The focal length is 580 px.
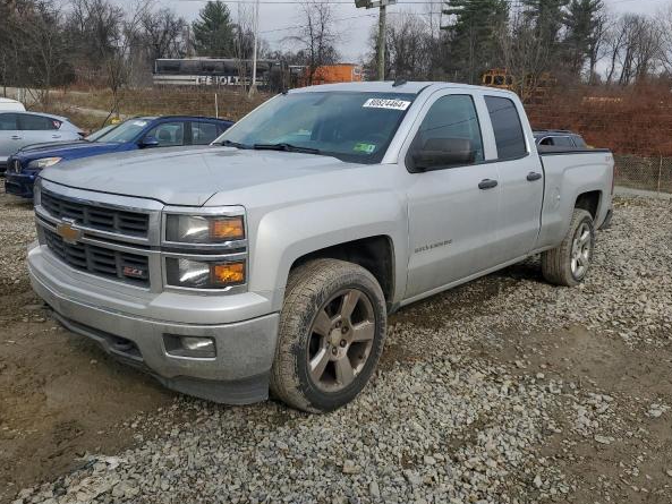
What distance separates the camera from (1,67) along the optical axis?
2725 cm

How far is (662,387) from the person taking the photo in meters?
3.78

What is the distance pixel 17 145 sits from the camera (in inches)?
515

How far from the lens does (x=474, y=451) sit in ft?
9.76

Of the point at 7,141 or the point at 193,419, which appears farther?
the point at 7,141

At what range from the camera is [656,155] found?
53.5 feet

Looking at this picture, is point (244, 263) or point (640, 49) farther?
point (640, 49)

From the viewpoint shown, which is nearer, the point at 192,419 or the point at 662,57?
the point at 192,419

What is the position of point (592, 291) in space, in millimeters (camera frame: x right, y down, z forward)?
(2584, 400, 5800)

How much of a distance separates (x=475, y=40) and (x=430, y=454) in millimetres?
46138

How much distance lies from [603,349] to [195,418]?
10.0 ft

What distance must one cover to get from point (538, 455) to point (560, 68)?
37450 millimetres

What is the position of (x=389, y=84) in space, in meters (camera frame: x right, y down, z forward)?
(0.40, -1.25, 4.30)

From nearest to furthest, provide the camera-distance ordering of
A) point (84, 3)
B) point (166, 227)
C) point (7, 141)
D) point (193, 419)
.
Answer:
point (166, 227), point (193, 419), point (7, 141), point (84, 3)

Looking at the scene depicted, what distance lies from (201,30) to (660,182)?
2247 inches

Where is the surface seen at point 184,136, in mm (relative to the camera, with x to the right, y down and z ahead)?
(-2593, -1975, 9875)

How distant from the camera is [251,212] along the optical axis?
106 inches

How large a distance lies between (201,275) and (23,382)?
64.2 inches

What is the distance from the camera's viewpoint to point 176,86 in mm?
32254

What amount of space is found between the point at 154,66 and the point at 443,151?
4275cm

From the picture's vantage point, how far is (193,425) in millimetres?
3091

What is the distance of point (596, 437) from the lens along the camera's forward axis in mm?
3150

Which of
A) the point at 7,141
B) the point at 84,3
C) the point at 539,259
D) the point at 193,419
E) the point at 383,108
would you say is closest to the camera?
the point at 193,419
